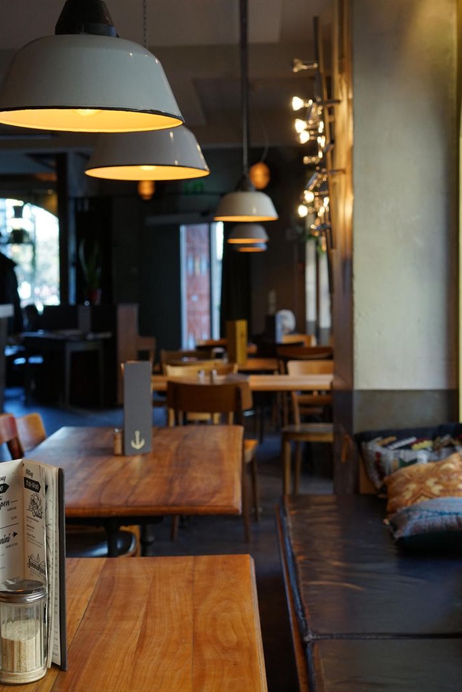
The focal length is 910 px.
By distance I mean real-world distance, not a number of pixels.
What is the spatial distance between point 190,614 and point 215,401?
3419 mm

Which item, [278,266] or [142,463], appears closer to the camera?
[142,463]

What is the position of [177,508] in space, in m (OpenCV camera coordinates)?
(-0.16, 0.49, 2.74)

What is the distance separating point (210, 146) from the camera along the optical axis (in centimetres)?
1180

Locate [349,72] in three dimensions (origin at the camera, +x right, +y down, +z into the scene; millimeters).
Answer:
(624, -1433, 4767)

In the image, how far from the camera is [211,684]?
1.48m

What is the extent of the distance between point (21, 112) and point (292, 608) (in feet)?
6.09

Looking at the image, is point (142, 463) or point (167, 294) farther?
point (167, 294)

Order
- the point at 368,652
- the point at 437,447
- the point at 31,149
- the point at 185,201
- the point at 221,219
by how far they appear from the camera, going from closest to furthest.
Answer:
the point at 368,652
the point at 437,447
the point at 221,219
the point at 31,149
the point at 185,201

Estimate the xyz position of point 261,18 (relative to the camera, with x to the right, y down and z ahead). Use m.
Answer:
(0.23, -2.41, 6.68)

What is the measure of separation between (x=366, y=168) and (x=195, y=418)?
2657 millimetres

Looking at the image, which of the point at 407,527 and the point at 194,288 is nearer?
the point at 407,527

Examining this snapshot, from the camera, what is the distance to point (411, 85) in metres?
4.61

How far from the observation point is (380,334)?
4703 mm

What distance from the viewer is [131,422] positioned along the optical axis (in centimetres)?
362

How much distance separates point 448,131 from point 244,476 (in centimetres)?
212

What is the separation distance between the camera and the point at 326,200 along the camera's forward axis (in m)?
6.24

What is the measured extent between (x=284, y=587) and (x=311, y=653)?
6.29ft

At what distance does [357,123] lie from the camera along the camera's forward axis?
462cm

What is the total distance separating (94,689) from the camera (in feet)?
4.77

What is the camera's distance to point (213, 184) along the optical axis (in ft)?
46.5

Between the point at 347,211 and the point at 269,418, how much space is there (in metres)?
5.44

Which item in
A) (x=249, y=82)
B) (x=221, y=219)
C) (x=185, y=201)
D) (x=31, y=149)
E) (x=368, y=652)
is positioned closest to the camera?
(x=368, y=652)
